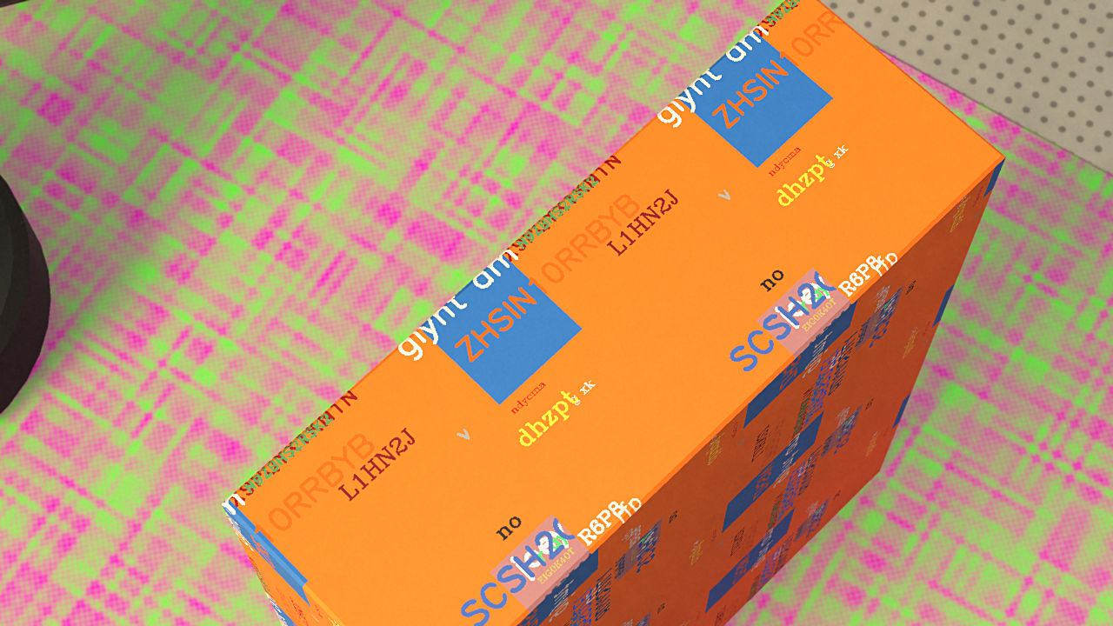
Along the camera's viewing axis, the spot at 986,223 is 67.6 centimeters out.
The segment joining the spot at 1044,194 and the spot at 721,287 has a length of 26.7 centimeters.
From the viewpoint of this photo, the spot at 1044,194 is 67.9 centimeters away.
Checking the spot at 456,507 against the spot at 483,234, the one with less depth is the spot at 456,507.
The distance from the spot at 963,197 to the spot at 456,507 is 12.3 centimeters.
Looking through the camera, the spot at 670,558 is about 48.9 centimeters away.
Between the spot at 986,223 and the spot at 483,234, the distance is 15.6 centimeters.
